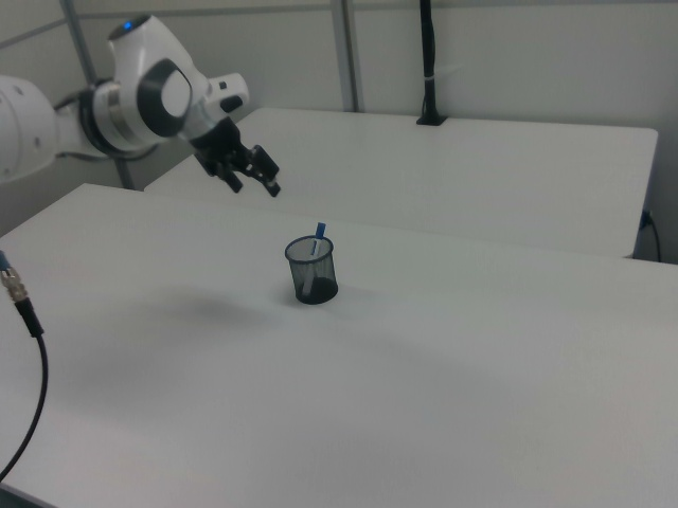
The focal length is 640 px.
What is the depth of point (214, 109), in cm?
95.4
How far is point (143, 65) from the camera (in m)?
0.848
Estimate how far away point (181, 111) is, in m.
0.868
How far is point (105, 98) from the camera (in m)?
0.847
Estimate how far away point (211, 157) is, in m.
1.011
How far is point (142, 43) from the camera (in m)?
0.855
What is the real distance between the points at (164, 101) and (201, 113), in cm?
11.1
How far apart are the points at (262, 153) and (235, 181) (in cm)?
13.4
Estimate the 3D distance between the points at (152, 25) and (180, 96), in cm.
10.2
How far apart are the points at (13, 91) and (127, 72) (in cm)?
22.9
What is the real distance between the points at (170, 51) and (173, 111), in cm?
9.7
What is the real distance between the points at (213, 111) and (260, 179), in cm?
14.3
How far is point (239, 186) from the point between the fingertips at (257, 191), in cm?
4.4
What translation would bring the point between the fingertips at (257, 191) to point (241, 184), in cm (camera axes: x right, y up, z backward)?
-3.4, 1.4, -2.6
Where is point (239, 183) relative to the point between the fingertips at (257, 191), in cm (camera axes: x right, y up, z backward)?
-3.5, 1.6, -2.4
